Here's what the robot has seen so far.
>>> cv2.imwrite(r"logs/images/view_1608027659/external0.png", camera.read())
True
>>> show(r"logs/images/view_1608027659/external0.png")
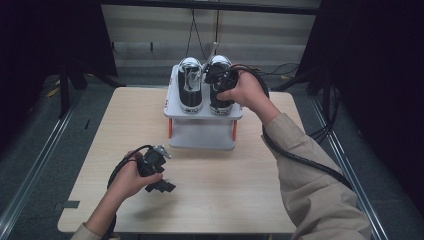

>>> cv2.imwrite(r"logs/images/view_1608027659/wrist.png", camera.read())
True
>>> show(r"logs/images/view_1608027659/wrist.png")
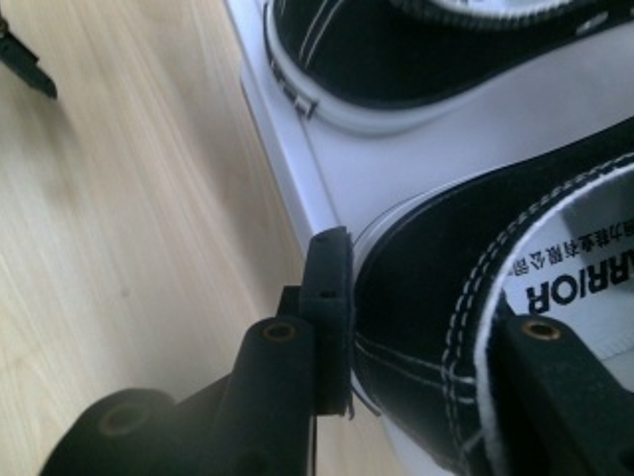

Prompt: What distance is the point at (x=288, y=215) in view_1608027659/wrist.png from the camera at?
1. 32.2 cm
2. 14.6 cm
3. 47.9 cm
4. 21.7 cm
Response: 1

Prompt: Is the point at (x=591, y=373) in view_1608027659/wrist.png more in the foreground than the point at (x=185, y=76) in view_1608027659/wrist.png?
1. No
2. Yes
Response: 2

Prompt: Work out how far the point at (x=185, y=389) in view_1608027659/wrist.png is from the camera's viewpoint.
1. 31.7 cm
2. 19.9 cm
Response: 1

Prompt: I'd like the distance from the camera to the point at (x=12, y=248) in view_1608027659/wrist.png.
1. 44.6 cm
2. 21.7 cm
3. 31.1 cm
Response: 3

